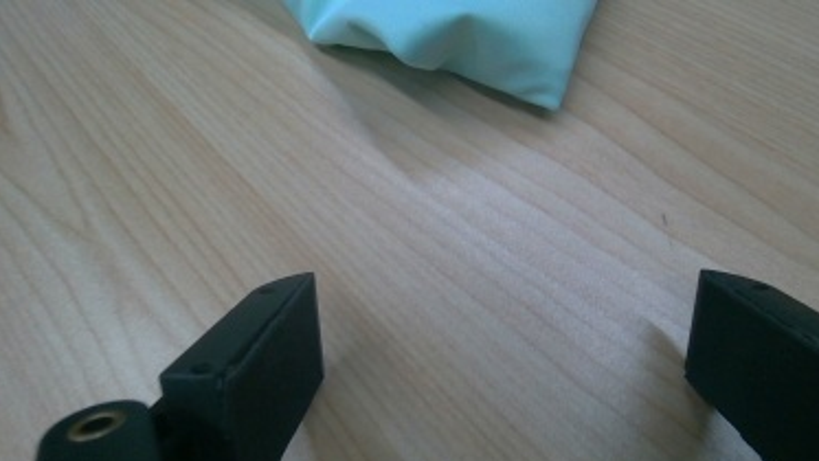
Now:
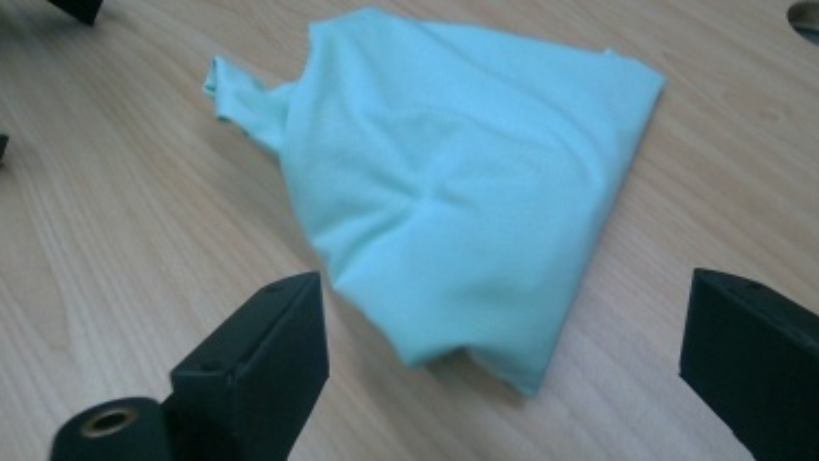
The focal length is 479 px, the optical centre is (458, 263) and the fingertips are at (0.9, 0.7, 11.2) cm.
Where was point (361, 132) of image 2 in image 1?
out of view
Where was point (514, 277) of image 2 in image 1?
out of view
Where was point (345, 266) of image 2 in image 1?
[322, 7]
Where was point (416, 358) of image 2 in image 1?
[411, 44]
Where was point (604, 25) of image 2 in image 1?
out of view
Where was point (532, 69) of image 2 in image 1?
out of view
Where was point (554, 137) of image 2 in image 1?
out of view
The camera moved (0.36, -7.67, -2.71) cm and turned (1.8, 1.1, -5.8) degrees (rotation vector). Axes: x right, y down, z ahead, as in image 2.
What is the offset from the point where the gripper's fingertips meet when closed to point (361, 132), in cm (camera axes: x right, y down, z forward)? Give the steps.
Match in image 1: out of view, so can't triangulate
Depth by eye: about 16.8 cm
Right of the camera = (x - centre x) * depth / focal length = (361 - 458) * 16.8 / 479 = -3.4 cm
Down from the camera = (y - centre y) * depth / focal length = (132 - 263) * 16.8 / 479 = -4.6 cm
From the fingertips = (right, down, depth) - fingertips = (-3.4, -4.6, 16.8) - (0.9, 0.7, 11.2) = (-4.3, -5.3, 5.6) cm
Would closing now pinch that exact spot? no
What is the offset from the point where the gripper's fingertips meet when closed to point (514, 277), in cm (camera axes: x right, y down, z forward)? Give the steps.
Match in image 1: out of view, so can't triangulate
Depth by eye: about 15.2 cm
Right of the camera = (x - centre x) * depth / focal length = (514 - 458) * 15.2 / 479 = 1.8 cm
Down from the camera = (y - centre y) * depth / focal length = (277 - 263) * 15.2 / 479 = 0.4 cm
From the fingertips = (right, down, depth) - fingertips = (1.8, 0.4, 15.2) - (0.9, 0.7, 11.2) = (0.9, -0.3, 4.0) cm
Would closing now pinch that exact spot? no
